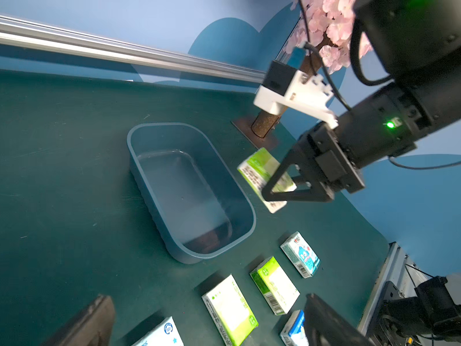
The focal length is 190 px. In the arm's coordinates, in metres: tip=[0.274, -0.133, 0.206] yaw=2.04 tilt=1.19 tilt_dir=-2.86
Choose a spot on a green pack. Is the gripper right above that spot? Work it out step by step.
Green pack: pixel (261, 171)
Where the gripper would land: (143, 330)
Error right in the picture: about 0.084 m
Error up in the picture: about 0.138 m
Picture right, in the arm's axes = (cos(yaw), sin(yaw)) = (cos(2.04), sin(2.04)) = (-0.452, 0.892)
Picture up, in the arm's axes = (-sin(yaw), cos(yaw)) = (-0.892, -0.452)
Move = error right * picture right + error up * picture up = 0.084 * (-0.452, 0.892) + 0.138 * (-0.892, -0.452) = (-0.161, 0.013) m
New position = tip + move = (0.274, -0.133) + (-0.161, 0.013) = (0.113, -0.120) m
Distance to move = sqrt((-0.161)^2 + 0.013^2) = 0.162 m
Lined up (within 0.02 m)? 0.162 >= 0.02, so no
